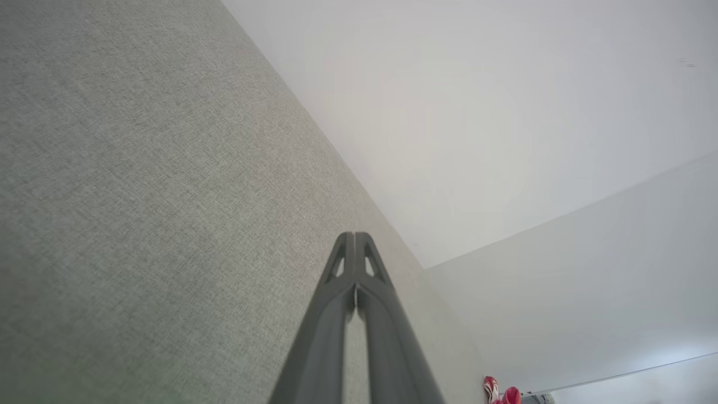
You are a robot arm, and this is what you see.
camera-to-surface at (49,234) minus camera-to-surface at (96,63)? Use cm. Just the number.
-5.3
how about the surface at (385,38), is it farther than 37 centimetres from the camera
Yes
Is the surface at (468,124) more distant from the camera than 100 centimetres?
No
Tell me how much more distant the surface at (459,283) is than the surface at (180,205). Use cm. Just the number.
69.1
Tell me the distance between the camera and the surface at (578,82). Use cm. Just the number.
52.5
